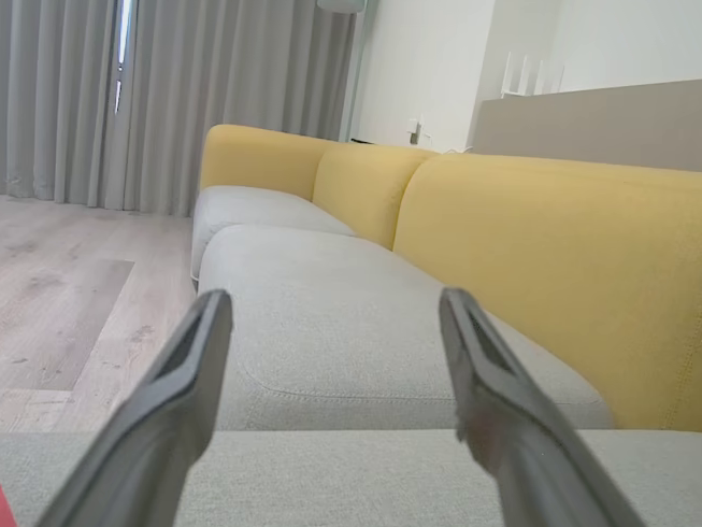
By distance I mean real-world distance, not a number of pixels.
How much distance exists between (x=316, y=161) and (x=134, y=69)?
1.425 metres

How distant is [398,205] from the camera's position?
5.796 ft

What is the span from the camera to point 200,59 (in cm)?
333.0

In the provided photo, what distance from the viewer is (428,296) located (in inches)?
41.34

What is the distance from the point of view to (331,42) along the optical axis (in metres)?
3.539

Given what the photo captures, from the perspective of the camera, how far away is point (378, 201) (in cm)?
185.2

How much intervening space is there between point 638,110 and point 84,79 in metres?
3.105

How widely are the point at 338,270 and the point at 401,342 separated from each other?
0.366 metres

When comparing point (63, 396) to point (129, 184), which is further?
point (129, 184)

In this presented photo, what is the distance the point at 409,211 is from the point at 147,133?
2.334m

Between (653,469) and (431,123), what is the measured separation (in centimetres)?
194.8

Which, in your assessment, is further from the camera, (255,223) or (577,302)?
(255,223)

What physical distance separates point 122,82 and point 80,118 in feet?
1.138

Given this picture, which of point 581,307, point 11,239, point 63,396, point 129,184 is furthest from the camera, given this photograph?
point 129,184

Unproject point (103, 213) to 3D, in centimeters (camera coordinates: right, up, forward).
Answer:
(-151.2, 30.6, 316.0)

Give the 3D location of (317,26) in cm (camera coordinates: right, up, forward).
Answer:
(-22.1, 157.8, 348.8)

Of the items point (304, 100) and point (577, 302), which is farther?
point (304, 100)

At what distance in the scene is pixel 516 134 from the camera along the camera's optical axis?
5.610ft

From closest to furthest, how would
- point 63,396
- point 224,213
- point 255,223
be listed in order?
point 63,396
point 255,223
point 224,213

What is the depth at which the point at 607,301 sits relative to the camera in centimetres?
85.7

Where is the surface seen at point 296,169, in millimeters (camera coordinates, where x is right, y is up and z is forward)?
(-289, 497, 2778)

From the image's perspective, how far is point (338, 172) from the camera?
241.3 centimetres

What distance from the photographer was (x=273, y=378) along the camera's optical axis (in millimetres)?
637
